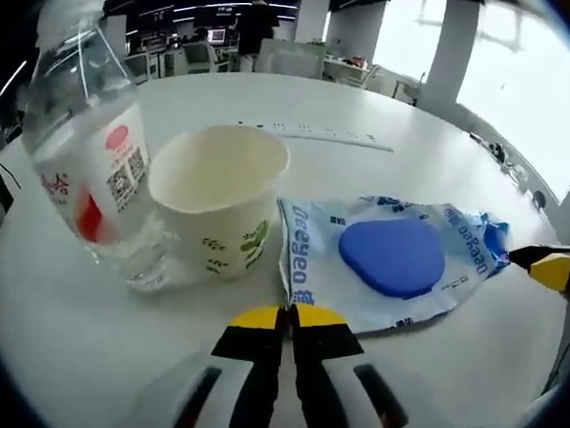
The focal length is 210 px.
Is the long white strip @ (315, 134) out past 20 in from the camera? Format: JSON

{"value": false}

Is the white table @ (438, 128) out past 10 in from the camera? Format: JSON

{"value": true}

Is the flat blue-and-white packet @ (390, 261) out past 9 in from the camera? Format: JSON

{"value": false}

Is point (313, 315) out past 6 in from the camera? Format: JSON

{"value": false}

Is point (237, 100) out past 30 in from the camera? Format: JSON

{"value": false}

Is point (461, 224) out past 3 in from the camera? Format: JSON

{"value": true}

